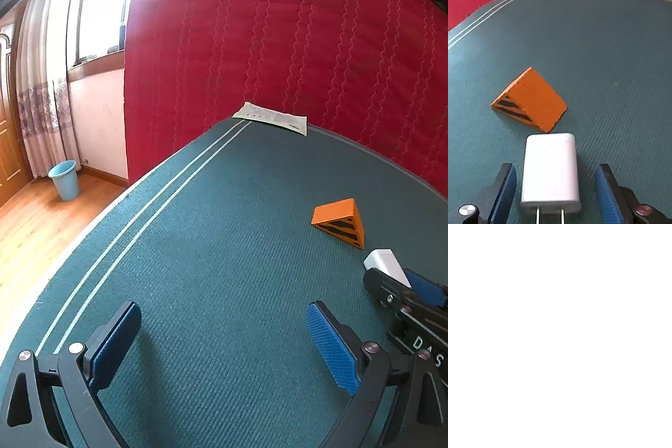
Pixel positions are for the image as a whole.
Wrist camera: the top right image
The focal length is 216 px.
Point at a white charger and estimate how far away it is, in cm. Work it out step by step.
Location: (552, 171)
Endpoints: (522, 185), (578, 182)
Apparent size = sqrt((578 - 522)**2 + (185 - 182)**2) = 56 px
Actual size ~ 2.9 cm
Distance = focal length * actual size / apparent size = 216 * 2.9 / 56 = 11.2 cm
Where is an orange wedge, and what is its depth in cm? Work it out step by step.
Location: (531, 99)
Endpoints: (509, 85), (553, 127)
Apparent size = sqrt((553 - 509)**2 + (127 - 85)**2) = 61 px
Actual size ~ 4.4 cm
Distance = focal length * actual size / apparent size = 216 * 4.4 / 61 = 15.6 cm
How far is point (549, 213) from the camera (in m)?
0.116
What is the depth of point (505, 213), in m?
0.090
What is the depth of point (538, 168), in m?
0.113
